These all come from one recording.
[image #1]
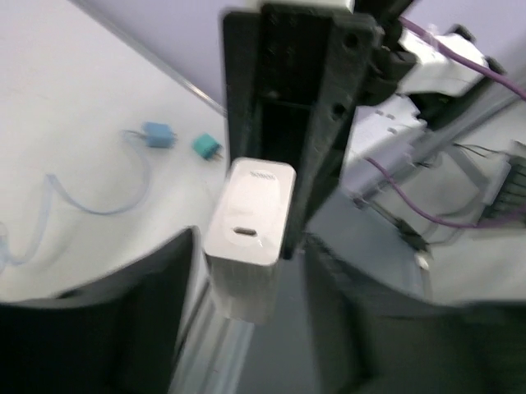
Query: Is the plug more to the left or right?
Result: Left
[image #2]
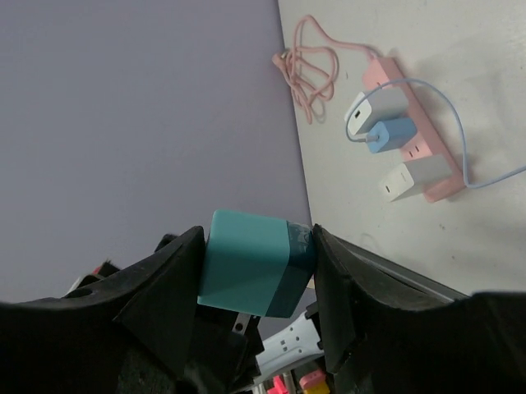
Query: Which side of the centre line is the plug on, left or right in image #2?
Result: Right
